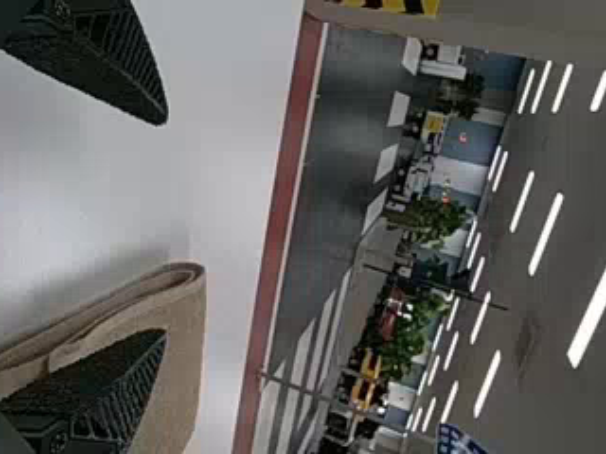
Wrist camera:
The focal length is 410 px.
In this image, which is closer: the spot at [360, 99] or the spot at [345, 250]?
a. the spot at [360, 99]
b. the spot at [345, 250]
a

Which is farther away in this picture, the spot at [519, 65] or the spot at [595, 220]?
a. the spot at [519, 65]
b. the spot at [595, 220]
a

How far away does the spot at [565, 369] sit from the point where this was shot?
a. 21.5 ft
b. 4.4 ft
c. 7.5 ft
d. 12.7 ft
d

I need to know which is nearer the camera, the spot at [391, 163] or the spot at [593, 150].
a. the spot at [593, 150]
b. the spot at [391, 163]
a

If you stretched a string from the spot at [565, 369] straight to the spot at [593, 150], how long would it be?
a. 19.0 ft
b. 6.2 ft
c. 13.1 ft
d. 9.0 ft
d

